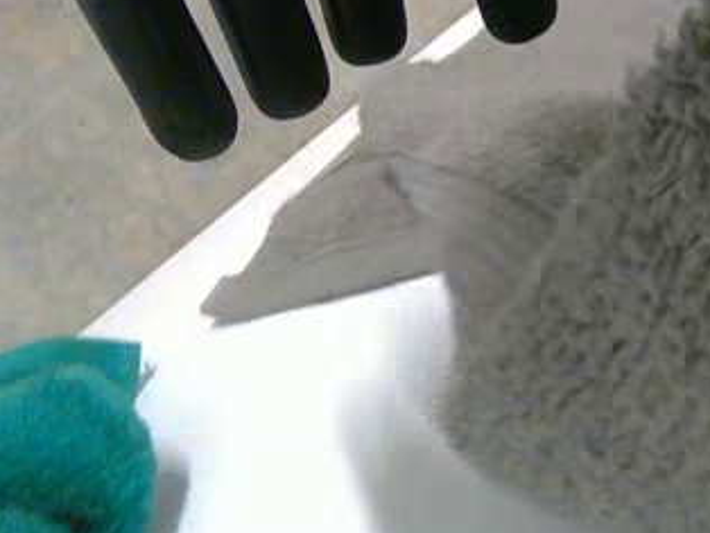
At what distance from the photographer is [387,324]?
0.254 meters

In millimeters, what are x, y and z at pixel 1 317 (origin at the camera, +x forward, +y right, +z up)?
(592, -220, -31)

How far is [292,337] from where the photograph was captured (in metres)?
0.295

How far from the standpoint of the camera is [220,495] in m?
0.235

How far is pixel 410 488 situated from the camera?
18.2 centimetres

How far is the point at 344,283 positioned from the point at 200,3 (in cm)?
32.7

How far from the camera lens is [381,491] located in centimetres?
18.9

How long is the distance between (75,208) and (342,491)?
1.410 feet

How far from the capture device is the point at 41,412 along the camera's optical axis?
0.224 meters

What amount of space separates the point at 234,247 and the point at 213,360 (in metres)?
0.166

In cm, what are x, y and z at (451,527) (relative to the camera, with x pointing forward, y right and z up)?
(16.5, 1.8, -4.8)

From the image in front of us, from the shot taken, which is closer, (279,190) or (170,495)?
(170,495)

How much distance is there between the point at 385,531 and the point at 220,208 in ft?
1.443

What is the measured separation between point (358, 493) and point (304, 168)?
373 mm

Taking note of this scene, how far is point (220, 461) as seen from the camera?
0.253m

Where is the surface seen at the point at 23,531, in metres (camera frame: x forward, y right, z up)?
(0.199, -0.068, -0.055)

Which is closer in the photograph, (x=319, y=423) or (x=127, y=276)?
(x=319, y=423)

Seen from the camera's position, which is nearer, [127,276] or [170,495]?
[170,495]

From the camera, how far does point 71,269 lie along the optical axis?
592mm

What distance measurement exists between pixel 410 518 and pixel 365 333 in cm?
9.1

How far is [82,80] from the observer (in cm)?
56.5
